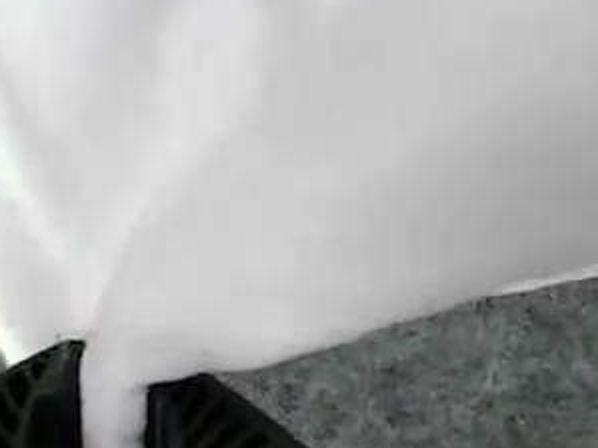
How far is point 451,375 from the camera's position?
0.170 m

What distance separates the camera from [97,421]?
123 mm

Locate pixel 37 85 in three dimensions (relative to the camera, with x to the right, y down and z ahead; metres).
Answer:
(-0.038, -0.020, 0.128)

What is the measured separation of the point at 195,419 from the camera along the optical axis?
0.115 m

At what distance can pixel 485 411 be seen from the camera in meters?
0.175

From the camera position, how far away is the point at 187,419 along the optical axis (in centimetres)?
11.5

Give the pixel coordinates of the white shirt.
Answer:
[327,93]

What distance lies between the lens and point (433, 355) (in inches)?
6.60

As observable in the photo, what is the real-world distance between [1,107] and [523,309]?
95mm

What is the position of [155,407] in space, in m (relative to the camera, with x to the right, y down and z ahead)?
(-0.019, 0.025, 0.120)

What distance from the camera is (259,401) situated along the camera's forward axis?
0.167 meters

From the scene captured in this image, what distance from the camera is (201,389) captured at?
122 millimetres
